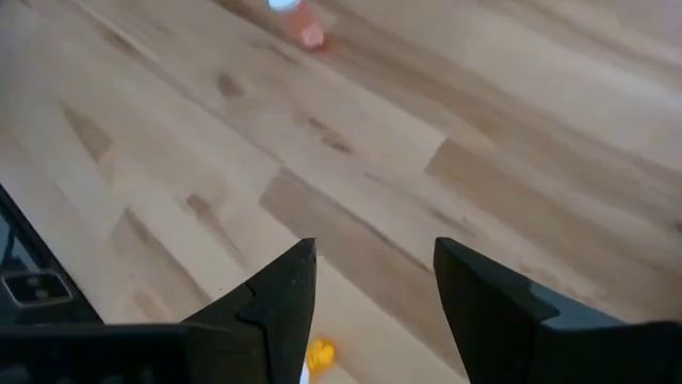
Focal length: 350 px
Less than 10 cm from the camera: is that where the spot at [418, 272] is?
no
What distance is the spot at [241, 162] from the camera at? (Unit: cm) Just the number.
31
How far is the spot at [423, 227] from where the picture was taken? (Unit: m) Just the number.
0.25
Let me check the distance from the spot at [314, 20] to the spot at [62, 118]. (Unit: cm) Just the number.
33
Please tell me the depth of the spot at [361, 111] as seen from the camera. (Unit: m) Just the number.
0.29
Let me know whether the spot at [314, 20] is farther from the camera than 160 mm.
yes
